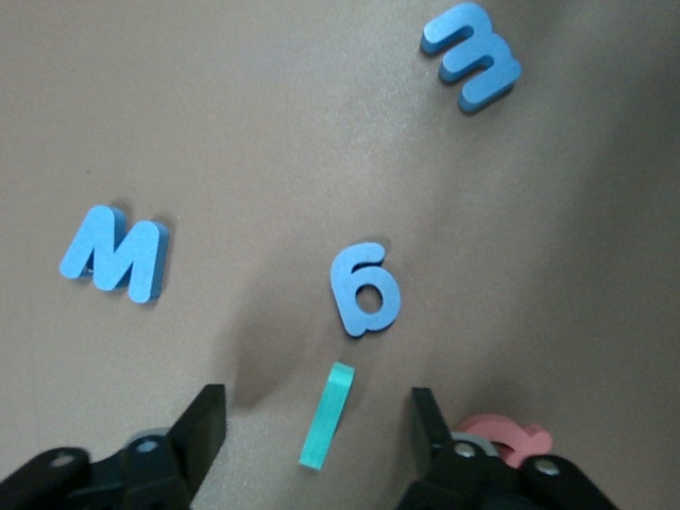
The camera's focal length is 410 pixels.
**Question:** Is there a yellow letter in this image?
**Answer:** No.

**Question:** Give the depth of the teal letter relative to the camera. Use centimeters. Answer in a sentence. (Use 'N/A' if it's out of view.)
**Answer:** The distance between the camera and the teal letter comes out to 13.8cm.

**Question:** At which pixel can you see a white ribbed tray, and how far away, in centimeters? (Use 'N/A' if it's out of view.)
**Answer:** N/A

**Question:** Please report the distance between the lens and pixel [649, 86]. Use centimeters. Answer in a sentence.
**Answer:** Along the camera's viewing axis, pixel [649, 86] is 15.6cm out.

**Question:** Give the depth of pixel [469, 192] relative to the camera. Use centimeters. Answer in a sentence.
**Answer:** From the viewpoint of this photo, pixel [469, 192] is 15.9cm away.

